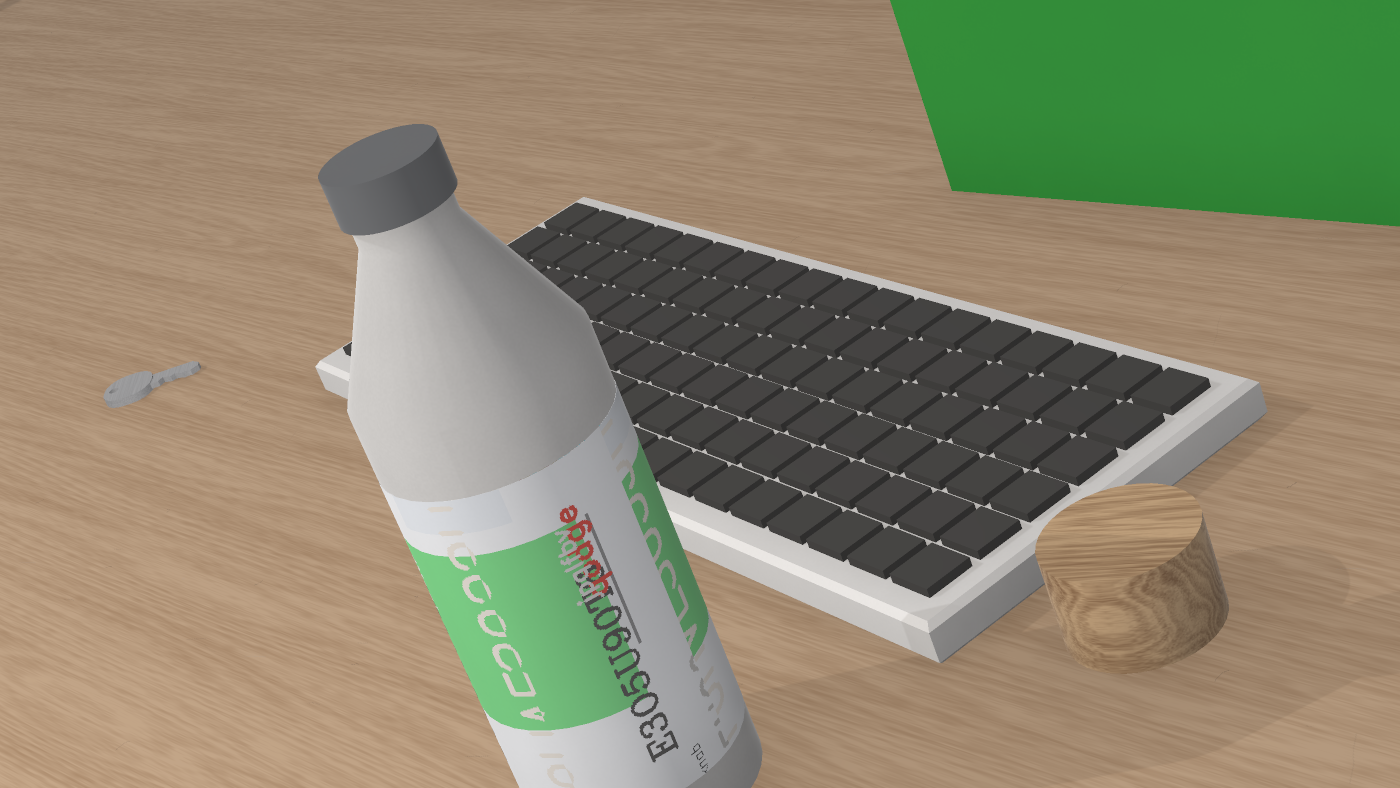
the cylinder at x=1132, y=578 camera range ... 26.3 inches
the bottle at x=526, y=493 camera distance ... 25.0 inches
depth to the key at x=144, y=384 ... 41.5 inches
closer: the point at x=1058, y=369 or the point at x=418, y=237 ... the point at x=418, y=237
